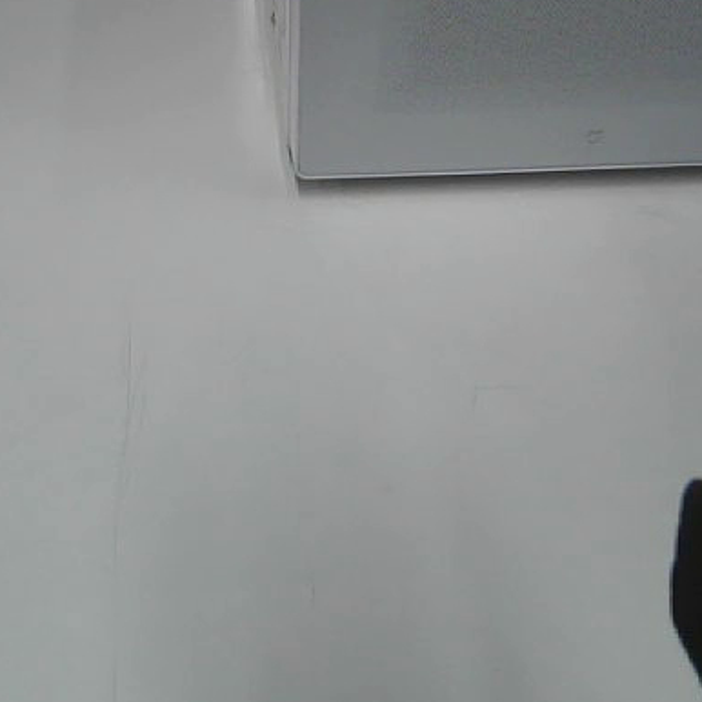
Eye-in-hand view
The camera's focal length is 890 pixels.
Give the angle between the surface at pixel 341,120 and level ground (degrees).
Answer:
approx. 90 degrees
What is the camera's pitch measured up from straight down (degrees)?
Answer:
approx. 40 degrees
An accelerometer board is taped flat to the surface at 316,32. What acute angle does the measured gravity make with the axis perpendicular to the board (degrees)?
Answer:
approx. 90 degrees
